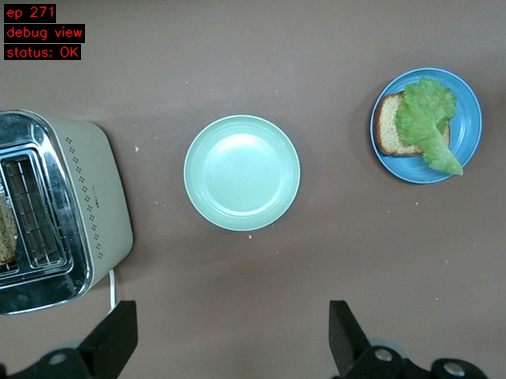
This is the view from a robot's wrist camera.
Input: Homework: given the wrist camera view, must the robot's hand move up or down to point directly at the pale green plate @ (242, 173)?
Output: Up
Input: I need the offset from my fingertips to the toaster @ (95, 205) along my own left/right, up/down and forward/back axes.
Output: 210 millimeters to the left, then 6 millimeters up, then 287 millimeters forward
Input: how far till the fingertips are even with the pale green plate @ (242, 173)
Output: About 416 millimeters
